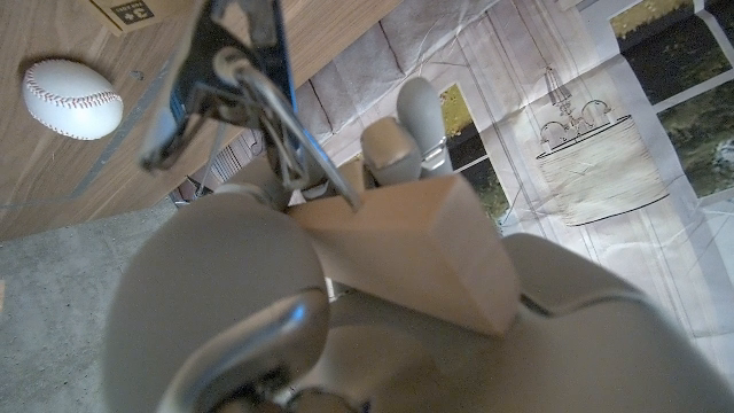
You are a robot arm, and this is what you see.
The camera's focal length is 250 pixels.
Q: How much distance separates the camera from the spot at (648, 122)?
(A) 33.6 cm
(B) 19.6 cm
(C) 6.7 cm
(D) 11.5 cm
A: A
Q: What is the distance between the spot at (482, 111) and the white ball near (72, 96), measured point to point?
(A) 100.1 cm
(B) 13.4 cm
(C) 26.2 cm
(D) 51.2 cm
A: D
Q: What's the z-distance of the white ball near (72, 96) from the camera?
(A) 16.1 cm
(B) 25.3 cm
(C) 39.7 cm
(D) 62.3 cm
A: B
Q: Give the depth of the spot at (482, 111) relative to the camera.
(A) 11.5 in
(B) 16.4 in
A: B
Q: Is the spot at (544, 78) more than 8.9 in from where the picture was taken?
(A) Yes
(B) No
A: A
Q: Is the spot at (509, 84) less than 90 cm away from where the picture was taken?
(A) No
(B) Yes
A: B
